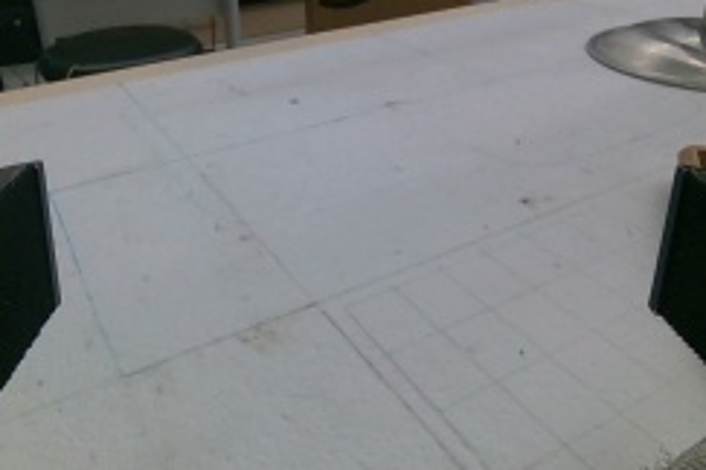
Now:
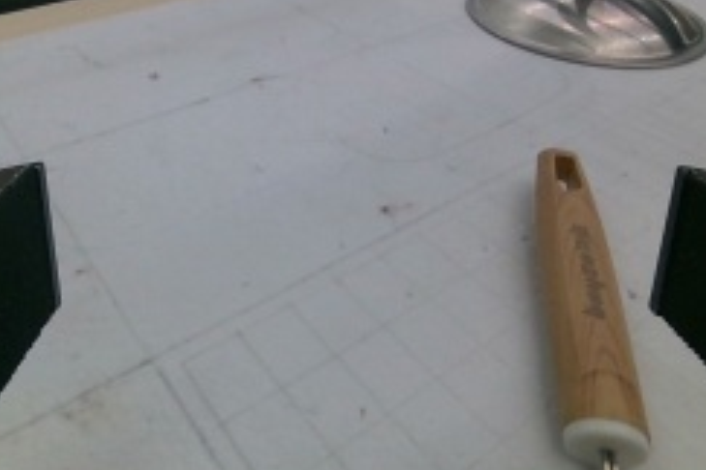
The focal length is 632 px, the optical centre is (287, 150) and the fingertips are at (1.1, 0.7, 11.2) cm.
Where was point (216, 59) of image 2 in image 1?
[350, 89]
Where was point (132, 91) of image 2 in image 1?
[276, 111]
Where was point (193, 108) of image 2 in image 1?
[333, 124]
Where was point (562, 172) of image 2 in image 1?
[705, 166]
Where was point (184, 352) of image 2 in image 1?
[345, 299]
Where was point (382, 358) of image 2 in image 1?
[536, 312]
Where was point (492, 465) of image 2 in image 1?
[660, 401]
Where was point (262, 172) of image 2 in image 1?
[402, 171]
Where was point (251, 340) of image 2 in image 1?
[407, 294]
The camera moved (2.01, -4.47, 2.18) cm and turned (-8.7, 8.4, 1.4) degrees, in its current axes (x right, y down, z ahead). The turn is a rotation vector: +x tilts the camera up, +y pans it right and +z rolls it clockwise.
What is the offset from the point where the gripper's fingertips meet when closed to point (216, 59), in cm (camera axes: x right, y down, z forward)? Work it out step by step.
In image 1: (350, 89)
Lens distortion: small
Corrected for the turn = (350, 89) rotated by (8.7, -8.4, -1.4) degrees = (255, -10)
Parallax in y = -10 - 59 = -69 px
Pixels from centre = -10 - 150 = -160 px
Depth = (focal length × move down - pixels from centre × move ahead) / parallax = (632 × (-4.47) - (-160) × 2.18) / (-69) = (-2825.04 - (-348.8)) / (-69) = -2476.24 / (-69) = 35.9 cm
Right of the camera = (x - centre x) × depth / focal length = (216 - 287) × 35.9 / 632 = -4.0 cm
Down from the camera = (y - centre y) × depth / focal length = (59 - 150) × 35.9 / 632 = -5.2 cm
From the fingertips = (right, down, depth) - fingertips = (-4.0, -5.2, 35.9) - (1.1, 0.7, 11.2) = (-5.1, -5.9, 24.7) cm
Between the fingers? no
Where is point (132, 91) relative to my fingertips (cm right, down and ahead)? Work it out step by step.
In image 1: (276, 111)
Lens distortion: small
Corrected for the turn = (276, 111) rotated by (8.7, -8.4, -1.4) degrees = (179, 13)
Parallax in y = 13 - 91 = -78 px
Pixels from centre = 13 - 150 = -137 px
Depth = (focal length × move down - pixels from centre × move ahead) / parallax = (632 × (-4.47) - (-137) × 2.18) / (-78) = (-2825.04 - (-298.66)) / (-78) = -2526.38 / (-78) = 32.4 cm
Right of the camera = (x - centre x) × depth / focal length = (132 - 287) × 32.4 / 632 = -7.9 cm
Down from the camera = (y - centre y) × depth / focal length = (91 - 150) × 32.4 / 632 = -3.0 cm
From the fingertips = (right, down, depth) - fingertips = (-7.9, -3.0, 32.4) - (1.1, 0.7, 11.2) = (-9.0, -3.7, 21.2) cm
Between the fingers? no
